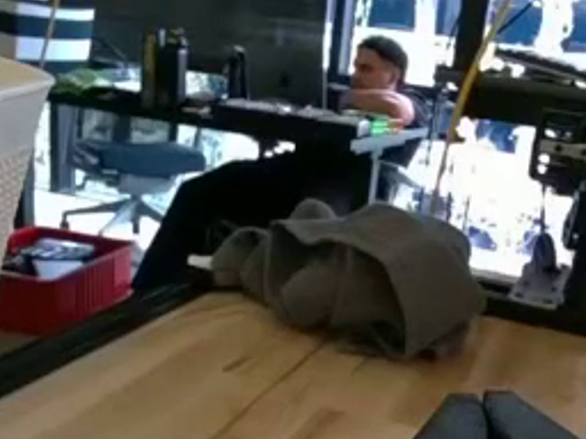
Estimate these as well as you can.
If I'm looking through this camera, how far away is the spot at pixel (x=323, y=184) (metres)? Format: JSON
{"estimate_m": 2.43}
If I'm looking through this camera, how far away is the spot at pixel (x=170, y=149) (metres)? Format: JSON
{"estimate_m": 3.65}
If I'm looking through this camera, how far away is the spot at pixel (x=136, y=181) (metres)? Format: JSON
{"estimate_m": 3.74}
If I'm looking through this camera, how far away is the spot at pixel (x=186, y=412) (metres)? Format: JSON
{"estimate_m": 0.50}
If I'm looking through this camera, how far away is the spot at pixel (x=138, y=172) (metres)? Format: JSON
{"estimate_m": 3.71}
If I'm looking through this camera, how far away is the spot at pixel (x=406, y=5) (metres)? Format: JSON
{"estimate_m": 2.88}
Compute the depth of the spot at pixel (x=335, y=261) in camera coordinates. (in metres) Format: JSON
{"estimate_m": 0.65}
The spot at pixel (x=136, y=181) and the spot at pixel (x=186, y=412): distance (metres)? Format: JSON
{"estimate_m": 3.32}
